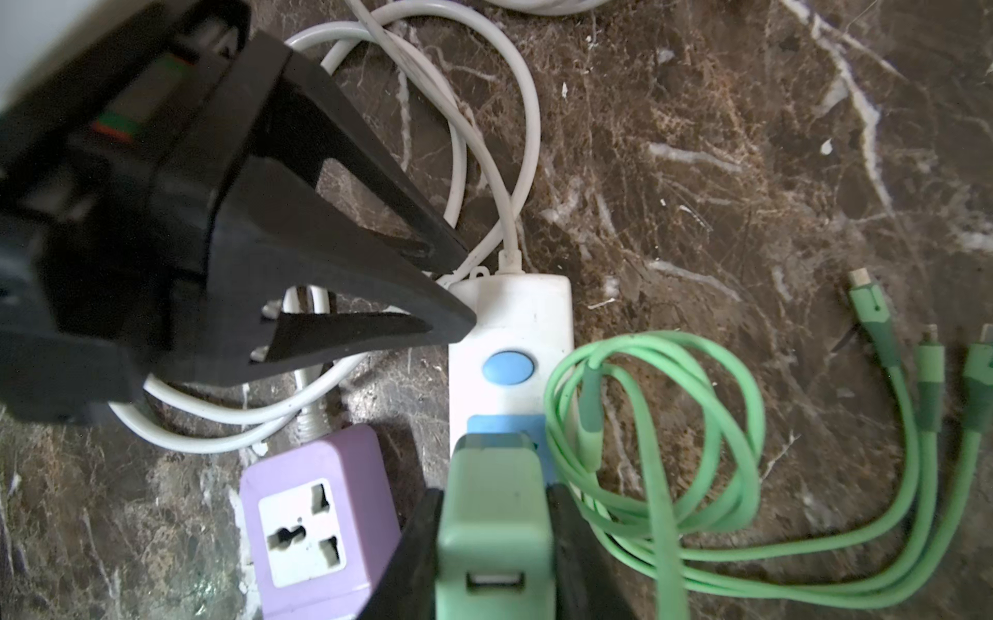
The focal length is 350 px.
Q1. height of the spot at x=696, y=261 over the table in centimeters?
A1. roughly 0.0 centimeters

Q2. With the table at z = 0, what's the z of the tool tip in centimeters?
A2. roughly 7.0 centimeters

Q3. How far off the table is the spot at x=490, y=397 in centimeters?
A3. roughly 3.0 centimeters

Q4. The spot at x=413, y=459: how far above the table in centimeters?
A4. roughly 0.0 centimeters

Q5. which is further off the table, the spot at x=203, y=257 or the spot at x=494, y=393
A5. the spot at x=203, y=257

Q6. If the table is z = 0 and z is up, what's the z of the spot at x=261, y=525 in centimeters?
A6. roughly 3.1 centimeters

